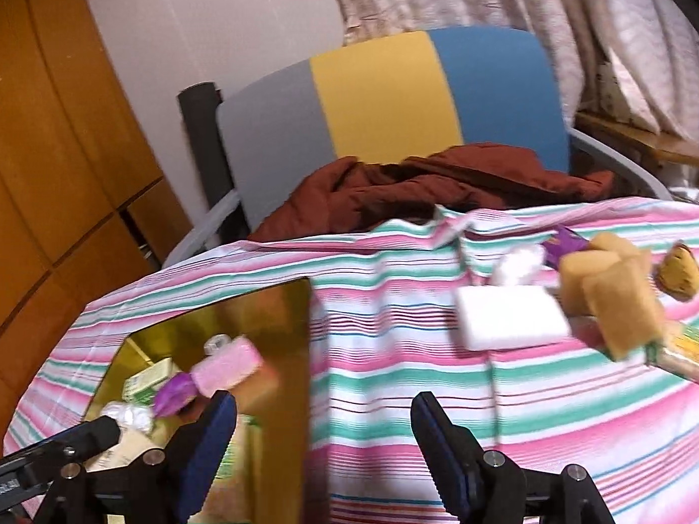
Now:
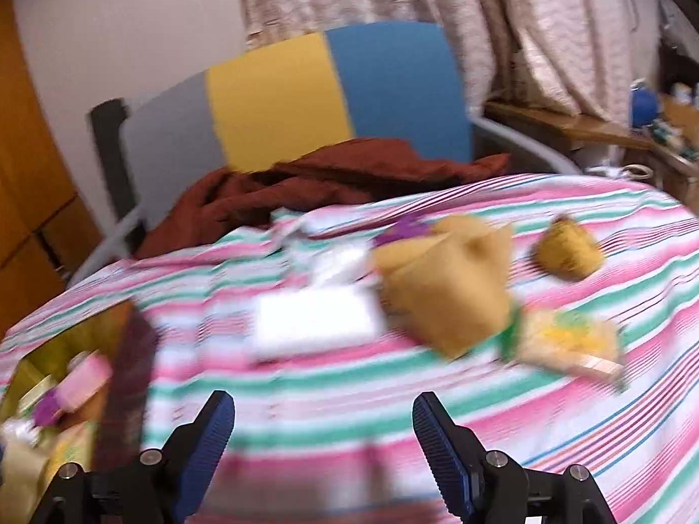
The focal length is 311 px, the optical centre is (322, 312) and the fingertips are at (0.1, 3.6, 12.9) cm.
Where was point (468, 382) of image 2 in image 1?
[629, 378]
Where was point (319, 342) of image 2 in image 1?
[520, 338]
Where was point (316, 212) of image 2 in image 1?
[478, 213]
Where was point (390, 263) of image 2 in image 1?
[579, 270]
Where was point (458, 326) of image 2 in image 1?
[633, 331]
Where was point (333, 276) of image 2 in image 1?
[523, 277]
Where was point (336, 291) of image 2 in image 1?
[529, 291]
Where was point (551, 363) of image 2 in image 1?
[678, 368]
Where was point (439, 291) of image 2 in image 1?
[628, 299]
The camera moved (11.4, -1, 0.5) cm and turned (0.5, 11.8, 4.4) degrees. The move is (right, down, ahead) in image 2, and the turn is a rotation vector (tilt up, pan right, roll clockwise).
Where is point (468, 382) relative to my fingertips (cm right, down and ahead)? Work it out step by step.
Match in image 1: (629, 378)
Lens distortion: too large to triangulate
Depth by eye: about 18.7 cm
Right of the camera: about 9.7 cm
Down from the camera: about 4.6 cm
Offset = (right, down, depth) - fingertips = (9.7, 4.6, 18.7) - (0.1, 3.6, 12.9) = (9.6, 1.0, 5.8) cm
If I closed now, would that point be between the fingertips? no
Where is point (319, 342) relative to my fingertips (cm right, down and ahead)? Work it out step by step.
Match in image 1: (520, 338)
Lens distortion: too large to triangulate
Depth by eye: about 22.2 cm
Right of the camera = (x - centre x) * depth / focal length = (319 - 322) * 22.2 / 311 = -0.2 cm
Down from the camera = (y - centre y) * depth / focal length = (342 - 312) * 22.2 / 311 = 2.1 cm
Offset = (right, down, depth) - fingertips = (-0.2, 2.1, 22.2) - (0.1, 3.6, 12.9) = (-0.3, -1.5, 9.3) cm
If I closed now, would that point be between the fingertips? no
